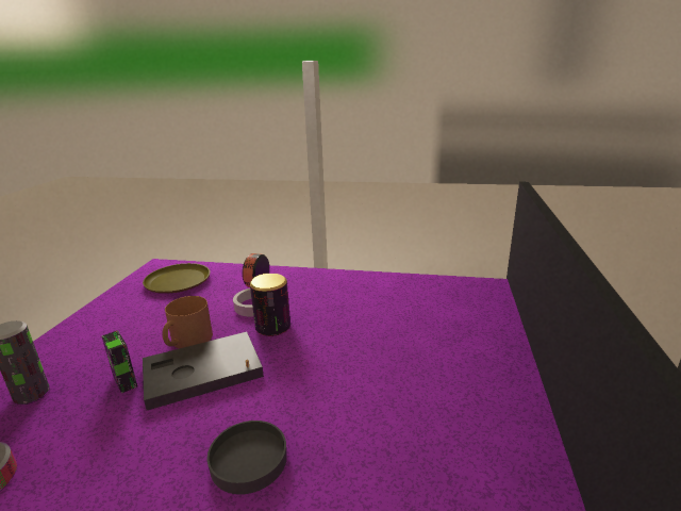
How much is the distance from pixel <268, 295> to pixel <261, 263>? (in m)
Around 0.228m
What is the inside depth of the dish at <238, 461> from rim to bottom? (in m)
Around 0.016m
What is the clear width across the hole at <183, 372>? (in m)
Around 0.037m
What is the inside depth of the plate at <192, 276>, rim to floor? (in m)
Around 0.012m
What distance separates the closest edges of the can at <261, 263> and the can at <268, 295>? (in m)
Around 0.123m
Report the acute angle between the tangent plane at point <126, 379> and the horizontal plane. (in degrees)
Around 90°
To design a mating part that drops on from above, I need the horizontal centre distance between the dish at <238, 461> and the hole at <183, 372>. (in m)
Around 0.223m
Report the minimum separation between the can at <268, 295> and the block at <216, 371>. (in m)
Around 0.027m
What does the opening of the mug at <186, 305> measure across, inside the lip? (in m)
Around 0.078m
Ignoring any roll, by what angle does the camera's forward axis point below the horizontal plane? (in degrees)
Around 23°
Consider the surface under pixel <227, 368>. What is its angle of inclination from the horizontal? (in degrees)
Around 0°
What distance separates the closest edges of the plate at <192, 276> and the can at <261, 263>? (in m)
Around 0.116m
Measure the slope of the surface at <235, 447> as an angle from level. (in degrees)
Around 0°
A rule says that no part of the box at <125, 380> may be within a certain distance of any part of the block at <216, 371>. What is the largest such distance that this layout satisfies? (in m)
Around 0.012m
